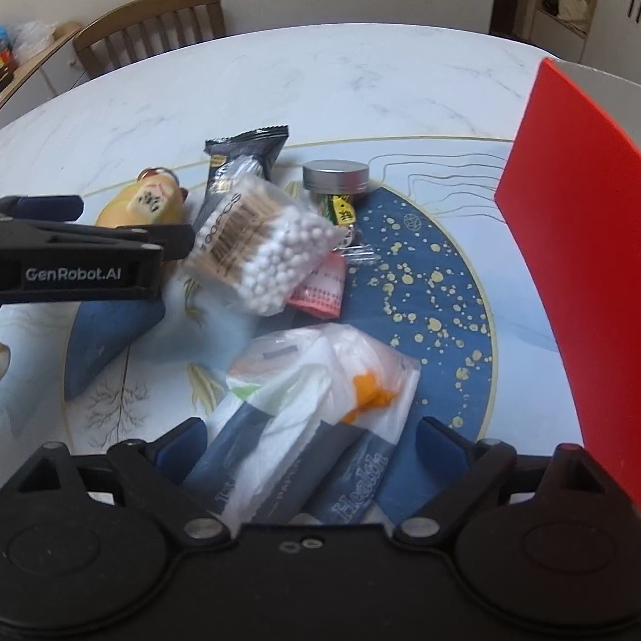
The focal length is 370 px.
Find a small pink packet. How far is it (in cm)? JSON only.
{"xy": [319, 295], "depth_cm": 16.9}
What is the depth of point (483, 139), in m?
0.242
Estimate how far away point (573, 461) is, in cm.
7.2
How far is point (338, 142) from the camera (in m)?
0.247
